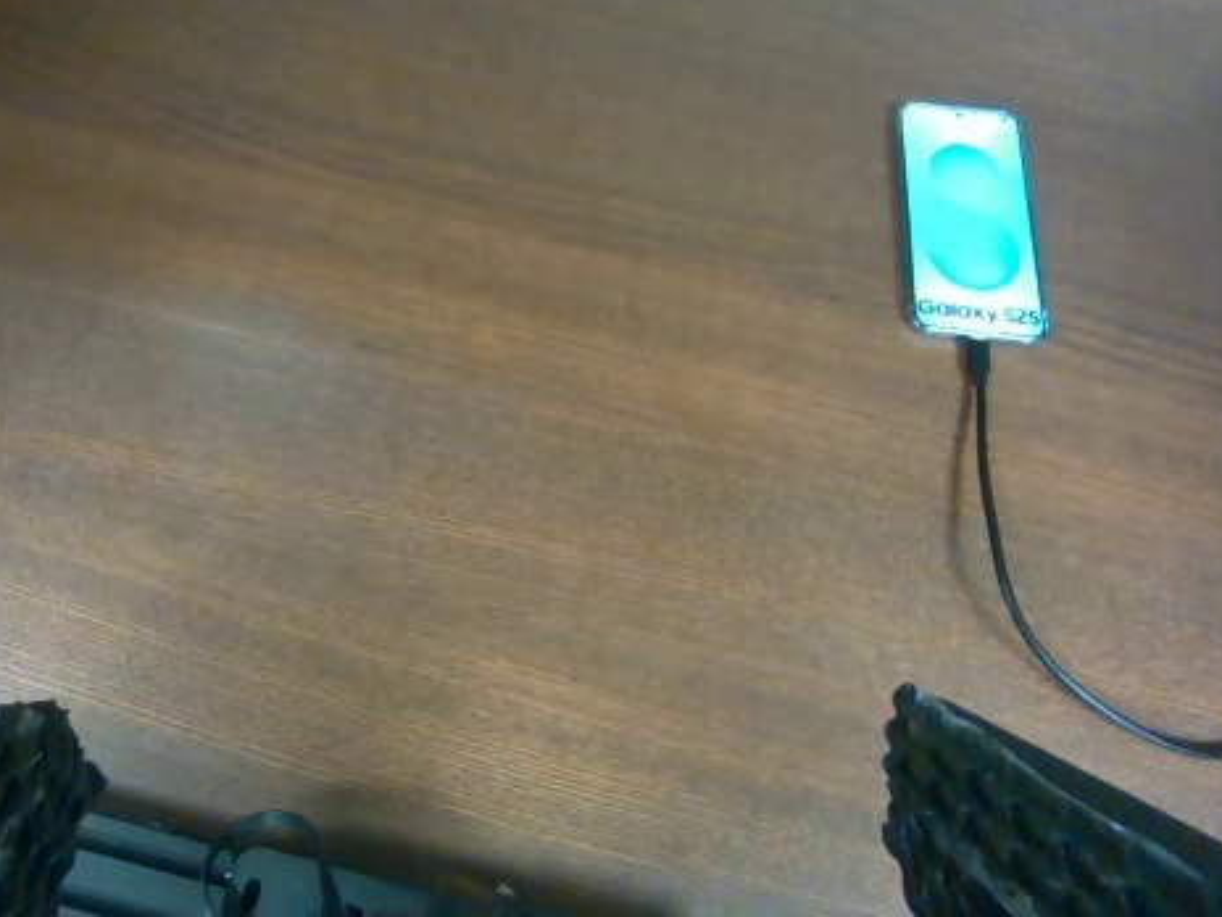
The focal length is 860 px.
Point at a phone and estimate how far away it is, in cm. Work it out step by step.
Position in the image: (975, 275)
Edge pixels: (909, 226), (1030, 219)
Apparent size = √((1030 - 909)² + (226 - 219)²) = 121 px
True size ≈ 6.9 cm
Depth = focal length × true size / apparent size = 860 × 6.9 / 121 = 49.0 cm
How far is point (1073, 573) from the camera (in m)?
0.409
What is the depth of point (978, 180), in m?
0.475
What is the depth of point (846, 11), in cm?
52.2
